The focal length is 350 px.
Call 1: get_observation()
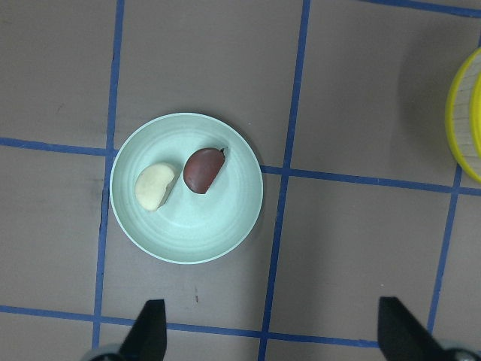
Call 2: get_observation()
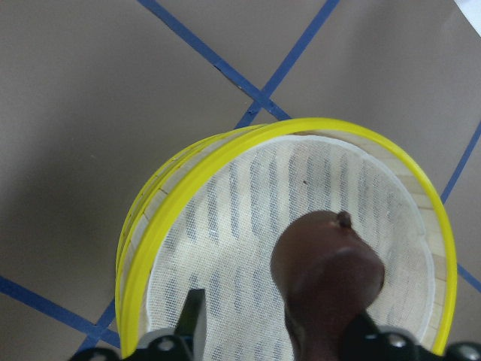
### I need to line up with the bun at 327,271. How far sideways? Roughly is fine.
Right 0.02 metres

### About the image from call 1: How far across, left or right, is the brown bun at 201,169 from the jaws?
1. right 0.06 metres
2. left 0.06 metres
2

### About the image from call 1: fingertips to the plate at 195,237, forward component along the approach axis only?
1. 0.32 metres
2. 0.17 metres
1

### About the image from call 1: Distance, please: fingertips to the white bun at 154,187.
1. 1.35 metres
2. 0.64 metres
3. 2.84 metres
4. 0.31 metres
4

